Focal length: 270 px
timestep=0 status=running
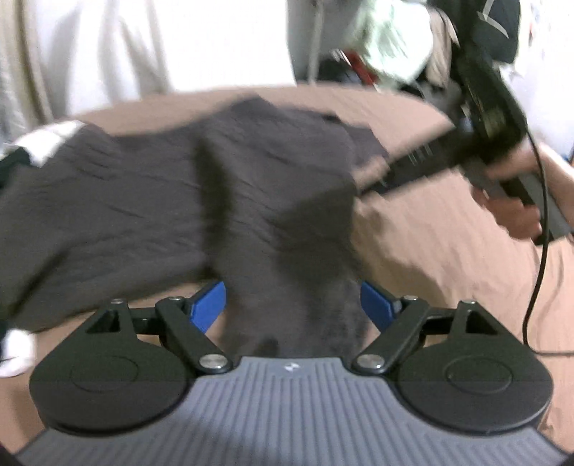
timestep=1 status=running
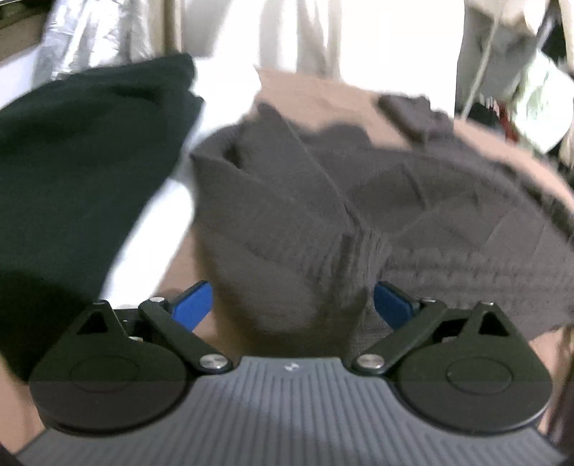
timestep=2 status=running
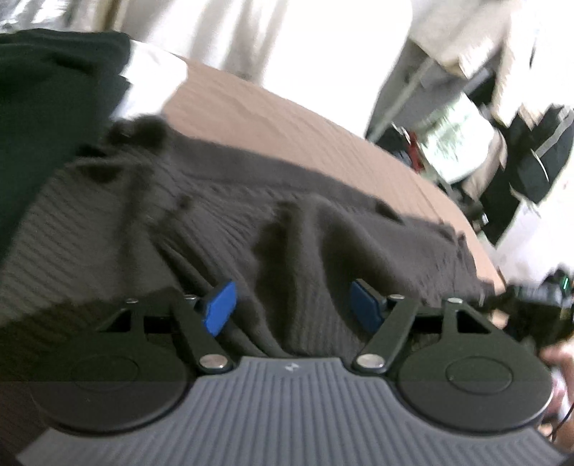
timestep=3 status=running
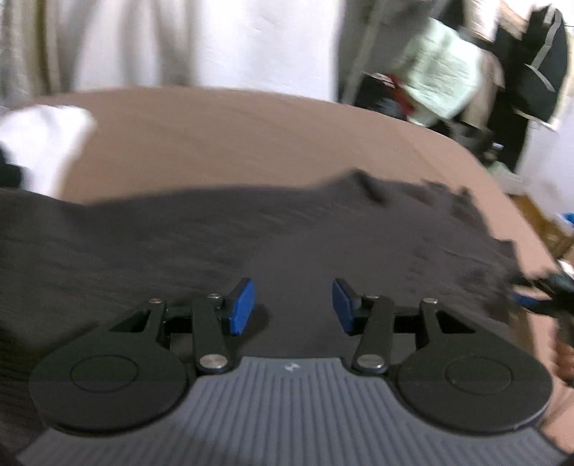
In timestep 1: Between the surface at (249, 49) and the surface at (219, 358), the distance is 89.2 cm.
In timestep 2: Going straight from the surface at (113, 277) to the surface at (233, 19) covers 77.2 cm.
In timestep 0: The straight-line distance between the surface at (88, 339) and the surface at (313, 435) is 6.9 cm.
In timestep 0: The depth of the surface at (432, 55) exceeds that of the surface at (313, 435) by 98.6 cm.
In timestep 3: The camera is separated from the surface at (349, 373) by 6.1 cm.
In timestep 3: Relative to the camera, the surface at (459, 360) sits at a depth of 5.6 cm.
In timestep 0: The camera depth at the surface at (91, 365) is 5.1 cm.
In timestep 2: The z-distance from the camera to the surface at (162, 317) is 8.5 cm.
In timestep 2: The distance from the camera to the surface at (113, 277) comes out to 14.7 cm.
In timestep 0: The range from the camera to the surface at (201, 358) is 6.5 cm.
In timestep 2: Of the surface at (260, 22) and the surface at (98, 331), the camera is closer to the surface at (98, 331).
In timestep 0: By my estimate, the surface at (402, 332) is 7.6 cm from the camera.
